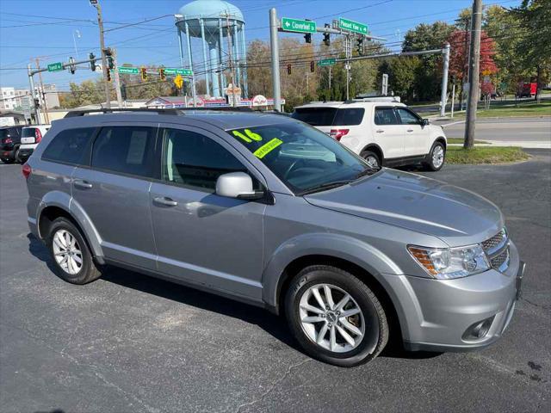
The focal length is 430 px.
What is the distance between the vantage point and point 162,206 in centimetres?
361

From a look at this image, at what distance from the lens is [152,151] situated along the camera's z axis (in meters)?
3.79

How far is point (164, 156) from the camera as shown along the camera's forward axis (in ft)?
12.2

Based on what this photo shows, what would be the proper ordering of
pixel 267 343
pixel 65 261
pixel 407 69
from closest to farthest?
pixel 267 343 < pixel 65 261 < pixel 407 69

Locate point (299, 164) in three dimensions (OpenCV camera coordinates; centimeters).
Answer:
(19, -34, 352)

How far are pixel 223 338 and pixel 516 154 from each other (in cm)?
1200

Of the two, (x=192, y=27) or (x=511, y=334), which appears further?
(x=192, y=27)

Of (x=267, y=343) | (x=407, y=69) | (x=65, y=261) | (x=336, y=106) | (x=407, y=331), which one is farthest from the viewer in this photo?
(x=407, y=69)

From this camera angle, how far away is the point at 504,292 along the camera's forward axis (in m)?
2.70

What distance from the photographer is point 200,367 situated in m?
3.08

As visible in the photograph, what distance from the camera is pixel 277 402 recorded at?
2693mm

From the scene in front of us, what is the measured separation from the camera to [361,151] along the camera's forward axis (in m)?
9.52

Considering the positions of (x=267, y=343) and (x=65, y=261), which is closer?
(x=267, y=343)

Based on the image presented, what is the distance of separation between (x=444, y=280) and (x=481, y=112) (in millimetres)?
45358

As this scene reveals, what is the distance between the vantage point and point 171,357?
3223mm

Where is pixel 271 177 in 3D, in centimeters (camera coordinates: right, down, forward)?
(-3, -21, 319)

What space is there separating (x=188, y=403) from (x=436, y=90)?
257ft

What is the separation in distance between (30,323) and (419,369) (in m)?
3.29

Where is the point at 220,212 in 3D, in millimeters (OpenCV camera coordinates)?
(-418, 49, 3289)

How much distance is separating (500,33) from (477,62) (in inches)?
1958

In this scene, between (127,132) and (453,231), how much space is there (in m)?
2.96

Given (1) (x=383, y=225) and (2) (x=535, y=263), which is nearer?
(1) (x=383, y=225)

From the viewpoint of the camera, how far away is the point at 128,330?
3637 millimetres
